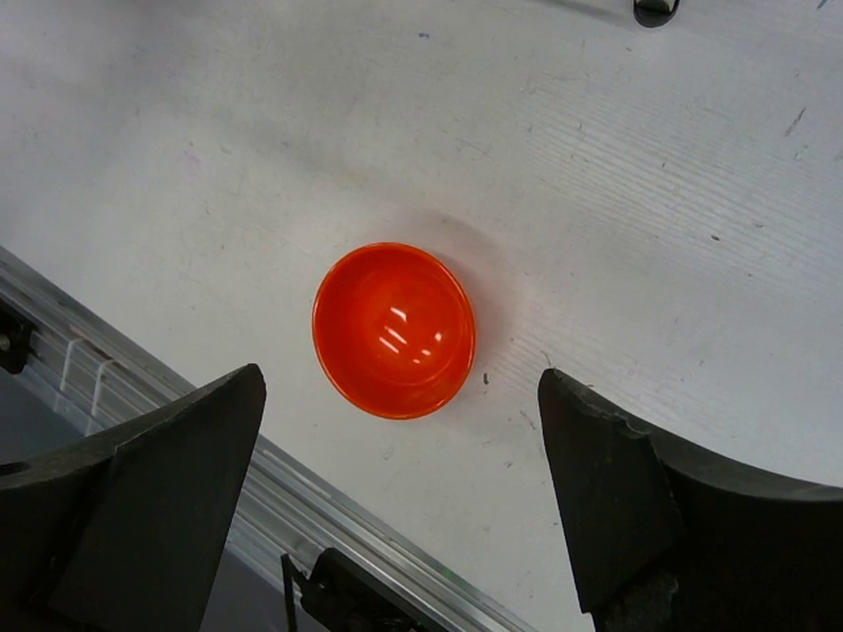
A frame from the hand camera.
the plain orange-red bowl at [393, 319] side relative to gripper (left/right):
Left
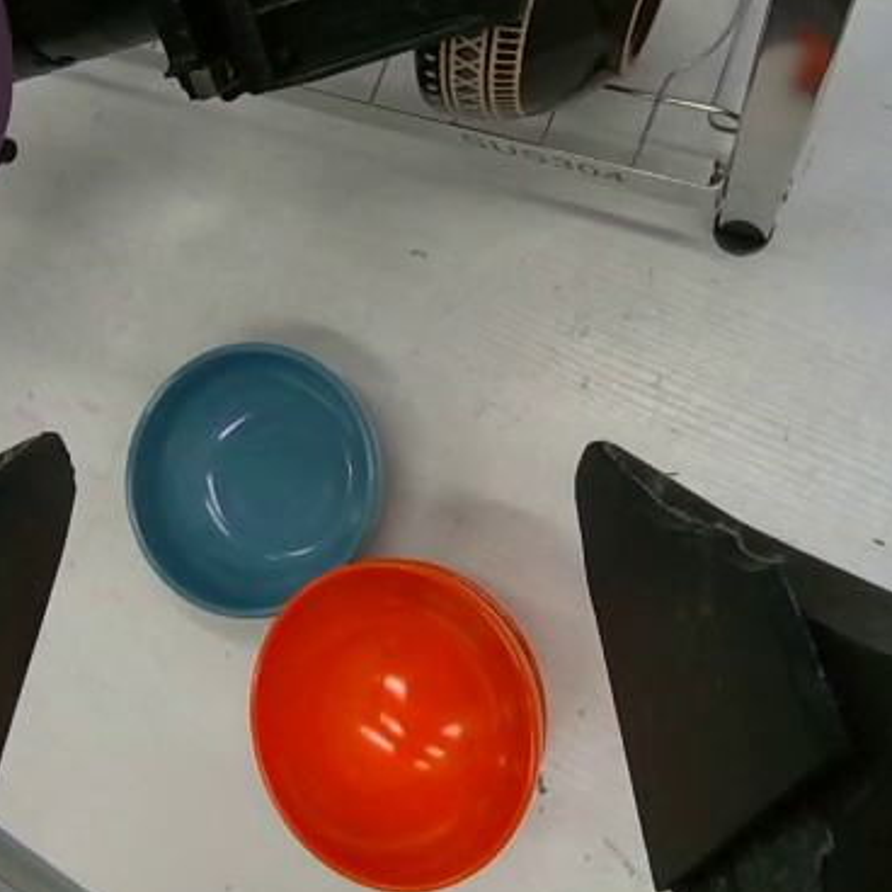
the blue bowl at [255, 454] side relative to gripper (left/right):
Left
